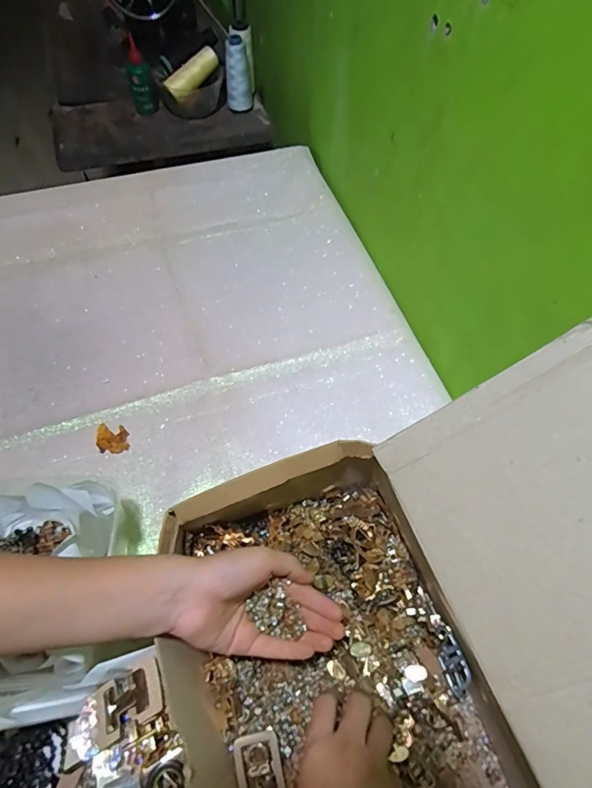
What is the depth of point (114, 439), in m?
0.509
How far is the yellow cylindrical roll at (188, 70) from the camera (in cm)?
81.2
